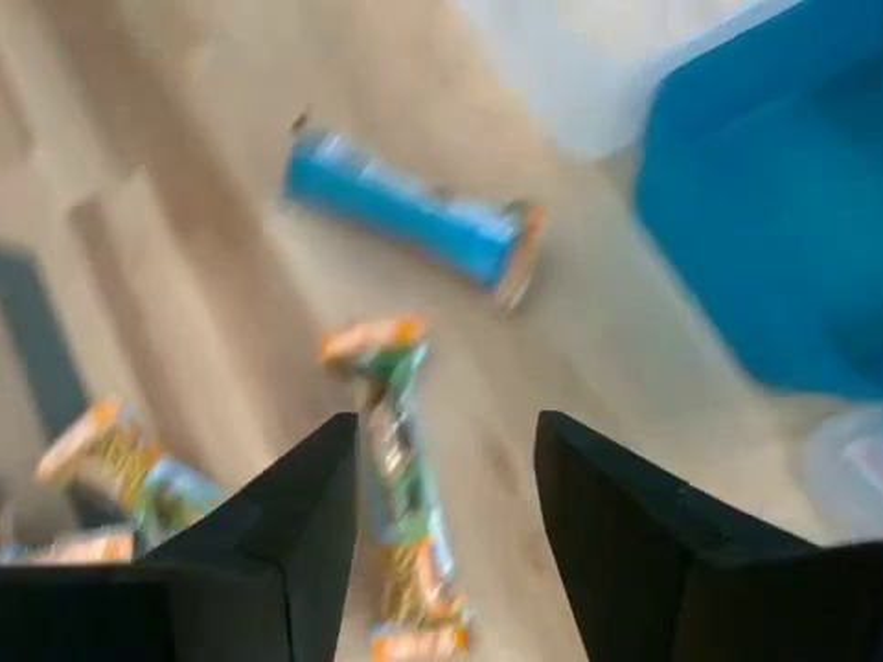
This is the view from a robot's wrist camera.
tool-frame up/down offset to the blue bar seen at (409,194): up 2 centimeters
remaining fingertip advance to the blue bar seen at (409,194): 16 centimeters
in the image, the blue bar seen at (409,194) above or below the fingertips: above
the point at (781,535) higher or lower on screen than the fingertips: lower
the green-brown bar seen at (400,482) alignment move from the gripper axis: left 1 centimeter, down 8 centimeters
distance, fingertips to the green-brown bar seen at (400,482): 12 centimeters
